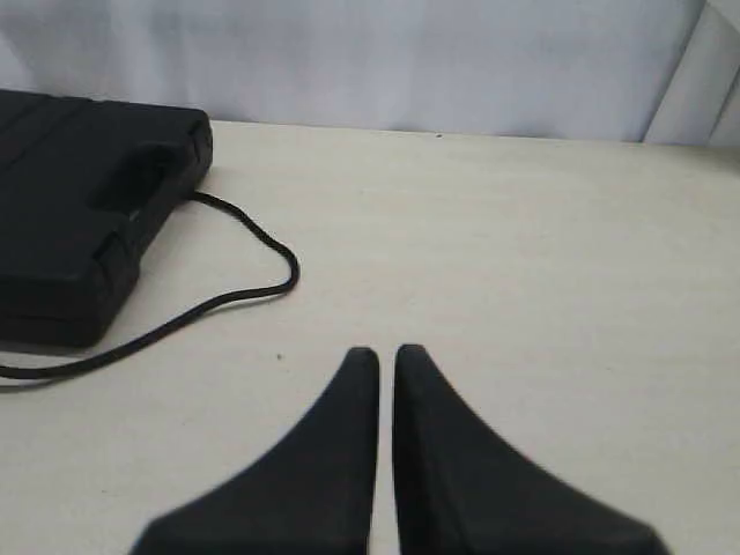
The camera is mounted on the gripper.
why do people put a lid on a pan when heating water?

It traps heat and steam, so the water boils sooner and uses less energy.

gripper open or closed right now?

Closed, or very nearly

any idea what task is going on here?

Not clear, nothing is being handled

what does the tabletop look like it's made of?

Pale wood or a wood-look laminate

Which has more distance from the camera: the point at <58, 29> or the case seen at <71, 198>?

I think the point at <58, 29>.

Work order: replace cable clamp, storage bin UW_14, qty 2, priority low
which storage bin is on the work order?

UW_14

